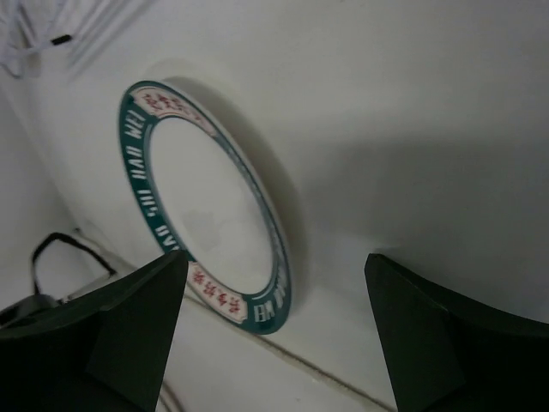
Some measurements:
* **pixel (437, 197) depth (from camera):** 4.4 in.
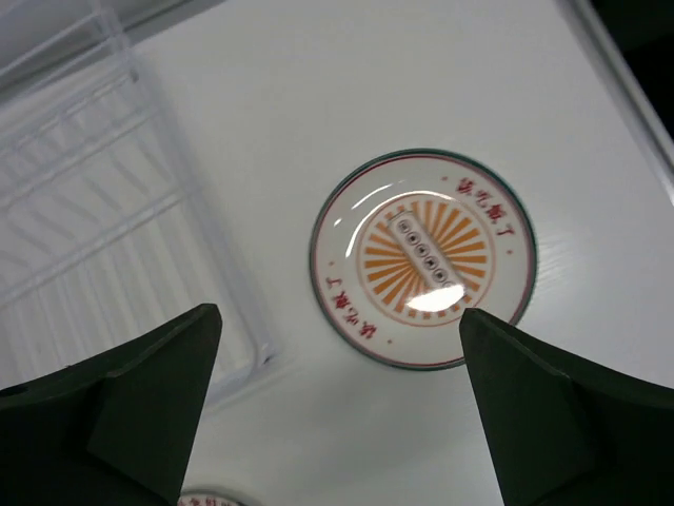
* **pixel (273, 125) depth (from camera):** 17.1 in.
